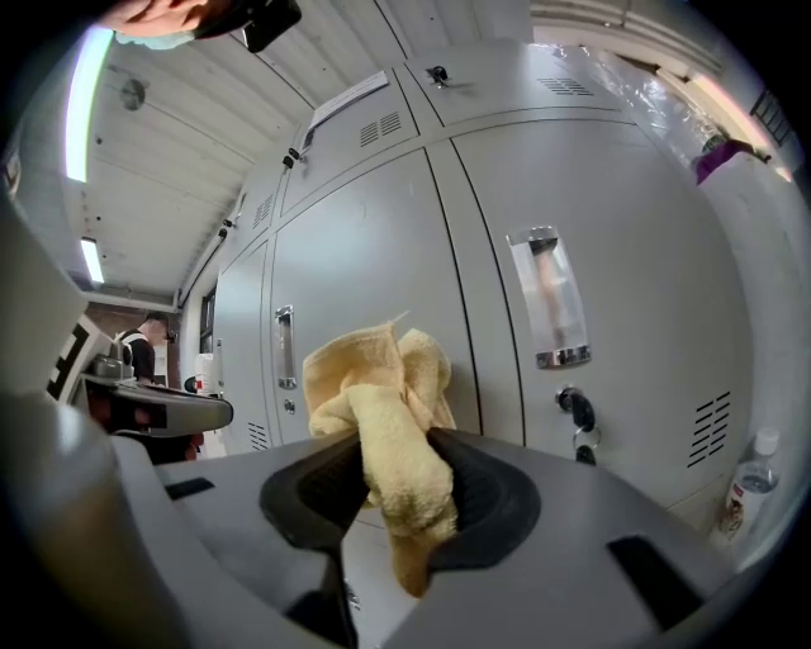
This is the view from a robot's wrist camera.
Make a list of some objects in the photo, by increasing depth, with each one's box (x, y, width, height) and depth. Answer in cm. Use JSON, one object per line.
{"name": "gray metal locker", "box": [271, 150, 208, 294], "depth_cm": 18.0}
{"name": "gray metal locker", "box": [214, 241, 58, 213], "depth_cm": 28.6}
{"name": "gray metal locker", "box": [220, 128, 79, 141], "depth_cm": 34.0}

